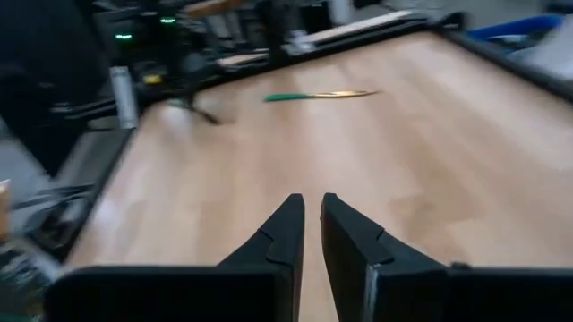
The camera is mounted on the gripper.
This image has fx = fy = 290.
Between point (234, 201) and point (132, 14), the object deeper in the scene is point (132, 14).
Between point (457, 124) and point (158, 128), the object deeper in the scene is point (158, 128).
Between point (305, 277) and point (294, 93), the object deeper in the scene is point (294, 93).
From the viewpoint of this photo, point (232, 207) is thirty-nine centimetres away.
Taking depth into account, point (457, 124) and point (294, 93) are thirty-one centimetres apart.
